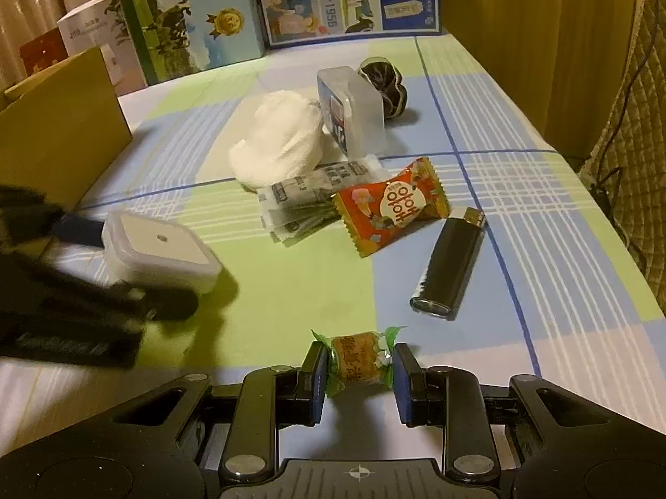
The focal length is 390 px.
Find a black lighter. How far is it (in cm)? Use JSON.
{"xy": [451, 269], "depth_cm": 20.6}
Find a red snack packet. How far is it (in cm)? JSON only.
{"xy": [391, 206], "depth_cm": 22.9}
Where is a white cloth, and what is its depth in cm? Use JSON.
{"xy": [279, 144], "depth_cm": 27.8}
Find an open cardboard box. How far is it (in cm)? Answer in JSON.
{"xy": [42, 133], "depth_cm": 25.5}
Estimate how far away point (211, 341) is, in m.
0.198
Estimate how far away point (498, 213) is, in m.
0.245
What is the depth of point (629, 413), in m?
0.140
